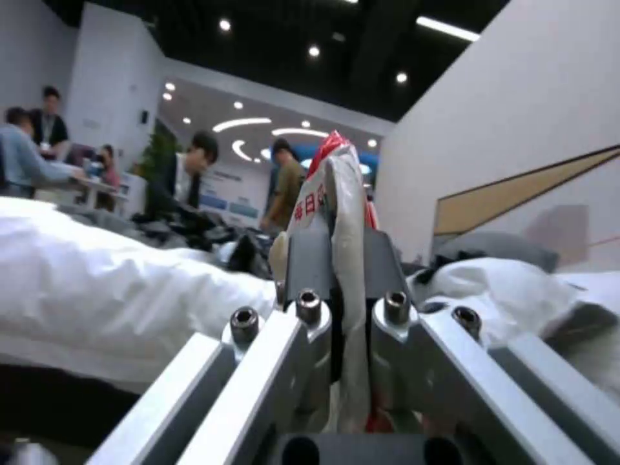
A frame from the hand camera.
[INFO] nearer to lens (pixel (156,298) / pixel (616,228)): pixel (156,298)
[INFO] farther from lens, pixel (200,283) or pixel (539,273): pixel (539,273)
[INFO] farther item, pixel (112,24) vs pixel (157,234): pixel (112,24)
